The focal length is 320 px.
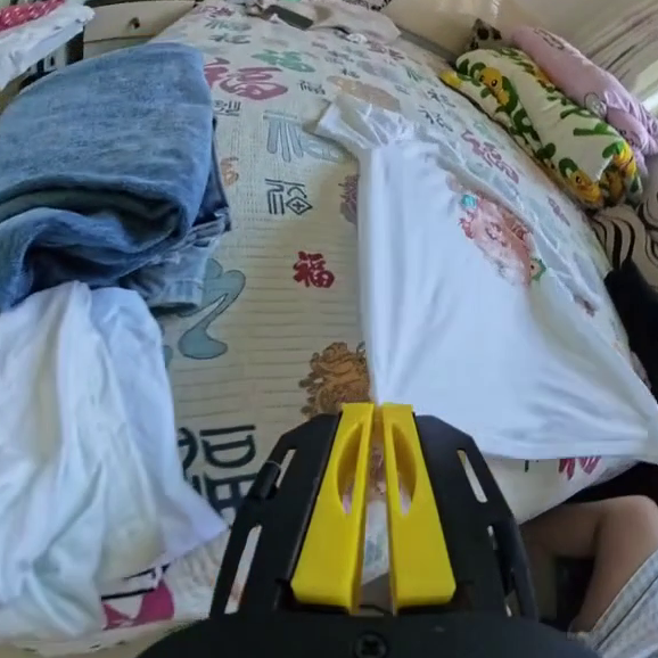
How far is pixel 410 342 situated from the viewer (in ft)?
1.120

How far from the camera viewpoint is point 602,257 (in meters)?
0.917

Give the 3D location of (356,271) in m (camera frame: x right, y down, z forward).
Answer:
(0.032, -0.069, 0.380)

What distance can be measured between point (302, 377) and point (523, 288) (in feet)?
1.353

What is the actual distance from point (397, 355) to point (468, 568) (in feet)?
0.921

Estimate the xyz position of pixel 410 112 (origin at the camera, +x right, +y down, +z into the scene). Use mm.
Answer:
(177, -553, 700)

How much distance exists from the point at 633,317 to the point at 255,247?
1.051 metres

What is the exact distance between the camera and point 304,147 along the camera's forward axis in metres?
0.468

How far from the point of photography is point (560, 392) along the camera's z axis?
378 mm

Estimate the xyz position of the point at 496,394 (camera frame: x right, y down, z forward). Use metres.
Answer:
(0.211, 0.077, 0.359)

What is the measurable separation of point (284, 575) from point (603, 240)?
1497 millimetres

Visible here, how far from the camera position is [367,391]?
0.311 m

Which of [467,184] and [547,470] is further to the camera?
[467,184]

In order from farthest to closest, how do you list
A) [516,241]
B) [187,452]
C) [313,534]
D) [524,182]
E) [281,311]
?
[524,182] > [516,241] > [281,311] > [187,452] > [313,534]

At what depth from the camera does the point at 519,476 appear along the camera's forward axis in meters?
0.332

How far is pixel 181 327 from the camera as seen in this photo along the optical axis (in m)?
0.283

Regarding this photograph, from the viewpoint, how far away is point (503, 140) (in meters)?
0.967

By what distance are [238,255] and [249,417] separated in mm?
173

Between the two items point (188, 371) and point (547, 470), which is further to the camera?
point (547, 470)

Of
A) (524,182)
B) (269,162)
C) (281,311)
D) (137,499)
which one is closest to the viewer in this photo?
(137,499)

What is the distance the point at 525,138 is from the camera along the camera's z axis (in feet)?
3.425

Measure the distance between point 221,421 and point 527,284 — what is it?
520 millimetres

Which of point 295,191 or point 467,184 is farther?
point 467,184
